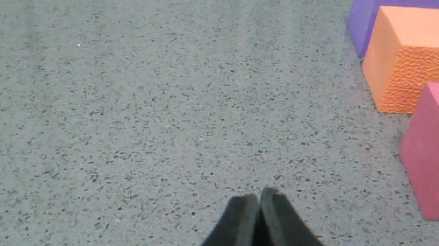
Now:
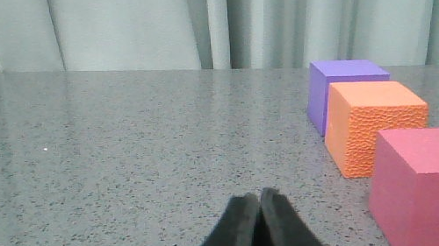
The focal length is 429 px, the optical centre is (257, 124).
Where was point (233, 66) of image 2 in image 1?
out of view
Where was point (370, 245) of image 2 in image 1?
[396, 193]
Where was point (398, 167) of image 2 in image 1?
out of view
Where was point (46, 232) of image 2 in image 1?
[89, 146]
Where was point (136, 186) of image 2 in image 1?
[172, 100]
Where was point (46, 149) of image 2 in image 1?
[79, 44]
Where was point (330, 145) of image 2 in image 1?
[368, 72]
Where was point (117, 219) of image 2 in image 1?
[155, 138]
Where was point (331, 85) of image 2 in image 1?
[381, 9]
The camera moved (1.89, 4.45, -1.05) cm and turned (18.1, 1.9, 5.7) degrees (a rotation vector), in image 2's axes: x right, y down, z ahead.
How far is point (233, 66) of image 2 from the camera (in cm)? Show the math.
Match in image 1: out of view, so can't triangulate
Depth by eye ≈ 70.9 cm
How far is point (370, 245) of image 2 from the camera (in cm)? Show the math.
Match in image 1: (396, 193)
Lens distortion: small
With the camera's turn undone = (396, 193) rotated by (-18.1, -1.9, -5.7) degrees = (408, 327)
Parallax in y = 327 - 245 = 82 px
Pixels from centre = 327 - 124 = 203 px
Depth = (focal length * move down - pixels from centre * move ahead) / parallax = (429 * 4.45 - 203 * (-1.05)) / 82 = (1909.05 - (-213.15)) / 82 = 2122.2 / 82 = 25.9 cm
